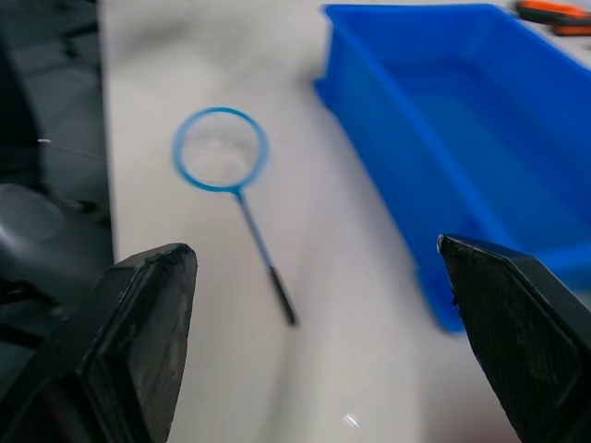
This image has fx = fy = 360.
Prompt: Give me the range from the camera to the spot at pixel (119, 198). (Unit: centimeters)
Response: 28.7 centimeters

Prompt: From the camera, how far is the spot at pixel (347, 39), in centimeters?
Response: 28.1 centimeters

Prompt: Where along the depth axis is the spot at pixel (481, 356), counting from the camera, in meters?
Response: 0.080 meters

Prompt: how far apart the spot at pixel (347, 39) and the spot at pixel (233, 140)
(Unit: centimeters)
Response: 12.7 centimeters

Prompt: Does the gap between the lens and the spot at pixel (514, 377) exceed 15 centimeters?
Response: No

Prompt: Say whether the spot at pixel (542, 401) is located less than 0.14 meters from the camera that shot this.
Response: Yes

